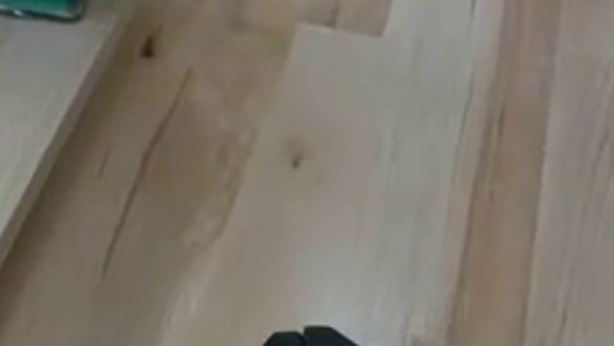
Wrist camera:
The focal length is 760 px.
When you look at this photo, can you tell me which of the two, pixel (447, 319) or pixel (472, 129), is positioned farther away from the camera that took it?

Pixel (472, 129)

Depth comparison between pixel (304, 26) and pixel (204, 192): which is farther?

Pixel (304, 26)

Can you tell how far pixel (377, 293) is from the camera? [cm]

~32.0 cm

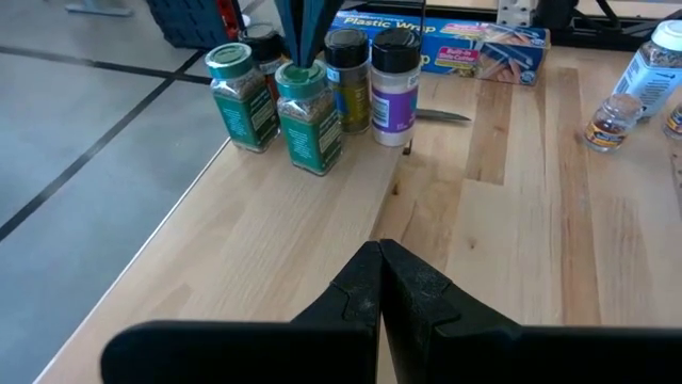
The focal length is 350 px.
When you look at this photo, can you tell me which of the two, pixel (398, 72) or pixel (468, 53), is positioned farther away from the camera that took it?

Pixel (468, 53)

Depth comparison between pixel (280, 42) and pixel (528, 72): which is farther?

Pixel (528, 72)

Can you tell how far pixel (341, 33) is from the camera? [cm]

~33.3 cm

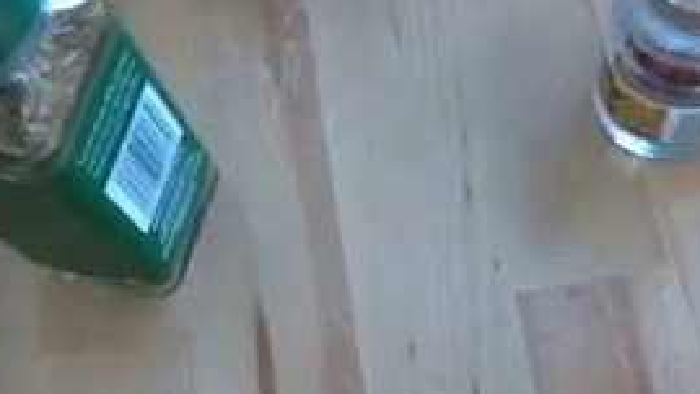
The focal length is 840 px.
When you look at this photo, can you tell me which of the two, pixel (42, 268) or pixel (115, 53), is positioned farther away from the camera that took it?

Pixel (42, 268)

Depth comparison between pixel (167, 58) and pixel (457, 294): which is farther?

Pixel (167, 58)

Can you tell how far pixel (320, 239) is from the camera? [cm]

~23.9 cm

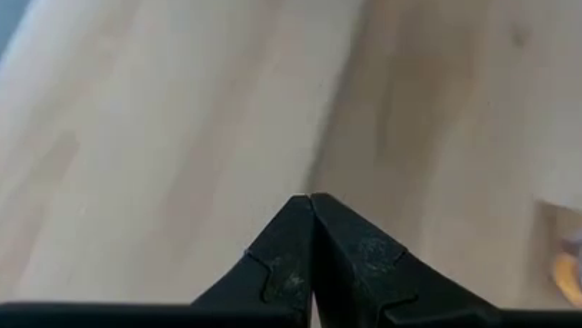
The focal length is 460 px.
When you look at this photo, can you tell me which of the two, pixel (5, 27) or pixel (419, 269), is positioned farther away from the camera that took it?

Pixel (5, 27)

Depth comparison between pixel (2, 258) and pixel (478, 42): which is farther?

Pixel (478, 42)

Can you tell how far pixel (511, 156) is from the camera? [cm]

~26.6 cm

